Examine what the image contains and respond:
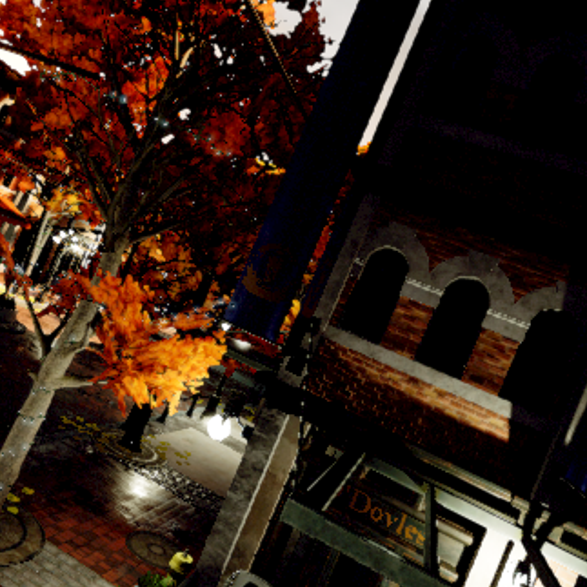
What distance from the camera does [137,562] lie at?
28.4ft

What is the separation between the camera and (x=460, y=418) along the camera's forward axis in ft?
22.1

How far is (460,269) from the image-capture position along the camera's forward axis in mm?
6901

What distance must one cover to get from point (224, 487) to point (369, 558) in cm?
1012

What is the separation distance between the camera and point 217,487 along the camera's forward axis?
13.1 metres

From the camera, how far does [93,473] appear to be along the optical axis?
1095 centimetres

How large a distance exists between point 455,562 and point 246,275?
4.10m

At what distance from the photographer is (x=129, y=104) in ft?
73.9

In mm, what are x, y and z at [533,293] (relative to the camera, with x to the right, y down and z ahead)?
(2660, -18, 6700)

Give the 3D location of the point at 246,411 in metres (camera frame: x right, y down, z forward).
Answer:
(-1.85, 4.46, 22.30)

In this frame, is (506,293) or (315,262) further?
(315,262)

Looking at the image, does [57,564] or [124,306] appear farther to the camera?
[57,564]

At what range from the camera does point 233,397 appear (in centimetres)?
2022

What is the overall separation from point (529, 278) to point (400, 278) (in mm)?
1429

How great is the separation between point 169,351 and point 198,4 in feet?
14.2

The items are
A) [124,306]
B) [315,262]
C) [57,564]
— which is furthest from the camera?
[315,262]

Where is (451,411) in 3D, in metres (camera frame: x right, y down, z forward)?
(1.77, 1.32, 6.76)

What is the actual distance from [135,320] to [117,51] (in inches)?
164

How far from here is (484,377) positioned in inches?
265

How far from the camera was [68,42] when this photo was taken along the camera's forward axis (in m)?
6.55

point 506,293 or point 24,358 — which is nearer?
point 506,293

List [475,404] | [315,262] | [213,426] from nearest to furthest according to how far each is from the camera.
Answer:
[475,404] → [213,426] → [315,262]

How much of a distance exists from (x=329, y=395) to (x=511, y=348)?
2.12 meters
